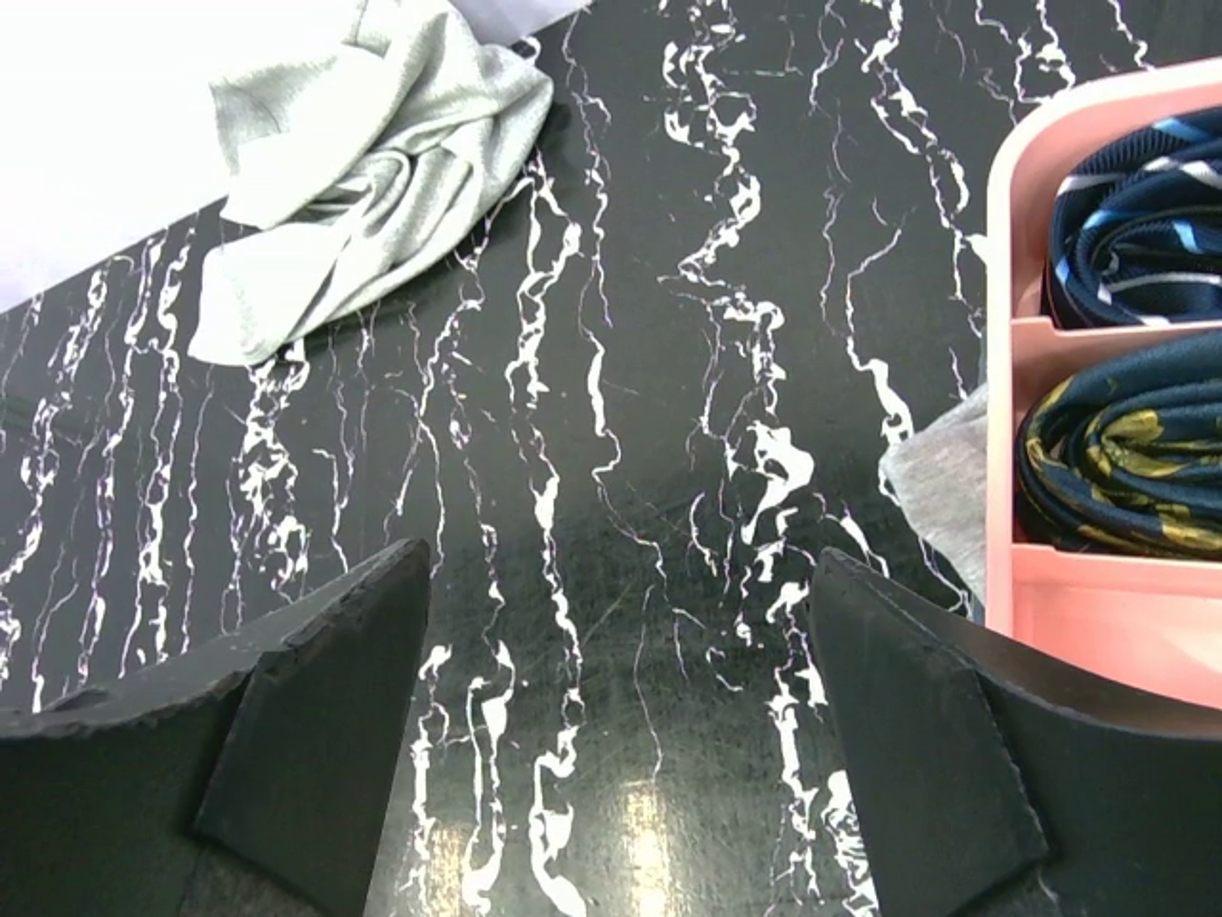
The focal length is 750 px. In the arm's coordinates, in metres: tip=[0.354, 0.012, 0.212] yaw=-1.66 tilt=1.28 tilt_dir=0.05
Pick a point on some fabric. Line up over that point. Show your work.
Fabric: pixel (1121, 444)
Spot straight below the gripper: (814, 670)
Gap right in the image: about 0.108 m
Gap up in the image: about 0.041 m
Image right, in the arm's axes = (cos(yaw), sin(yaw)) = (cos(-1.66), sin(-1.66)) = (-0.089, -0.996)
Image up, in the arm's axes = (-sin(yaw), cos(yaw)) = (0.996, -0.089)
Move = gap right * image right + gap up * image up = 0.108 * (-0.089, -0.996) + 0.041 * (0.996, -0.089) = (0.031, -0.111) m
Goal = tip + move = (0.354, 0.012) + (0.031, -0.111) = (0.385, -0.099) m
Distance to move = sqrt(0.031^2 + (-0.111)^2) = 0.115 m
Lined up before the move (within 0.02 m)? 0.115 >= 0.02, so no
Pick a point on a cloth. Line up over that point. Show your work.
Cloth: pixel (371, 142)
Spot straight below the gripper: (814, 670)
Gap right in the image: about -0.234 m
Gap up in the image: about 0.336 m
Image right, in the arm's axes = (cos(yaw), sin(yaw)) = (cos(-1.66), sin(-1.66)) = (-0.089, -0.996)
Image up, in the arm's axes = (-sin(yaw), cos(yaw)) = (0.996, -0.089)
Move = gap right * image right + gap up * image up = -0.234 * (-0.089, -0.996) + 0.336 * (0.996, -0.089) = (0.355, 0.203) m
Goal = tip + move = (0.354, 0.012) + (0.355, 0.203) = (0.709, 0.215) m
Distance to move = sqrt(0.355^2 + 0.203^2) = 0.409 m
Lined up before the move (within 0.02 m)? 0.409 >= 0.02, so no
